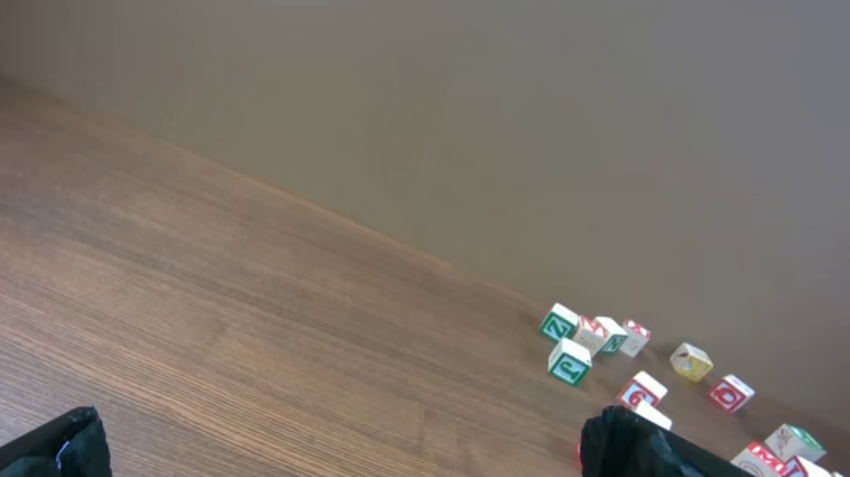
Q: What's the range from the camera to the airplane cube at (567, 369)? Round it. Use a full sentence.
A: The picture puts the airplane cube at (567, 369) at a depth of 49 centimetres.
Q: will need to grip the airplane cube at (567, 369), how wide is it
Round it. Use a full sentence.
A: Edge to edge, the airplane cube at (567, 369) spans 4 centimetres.
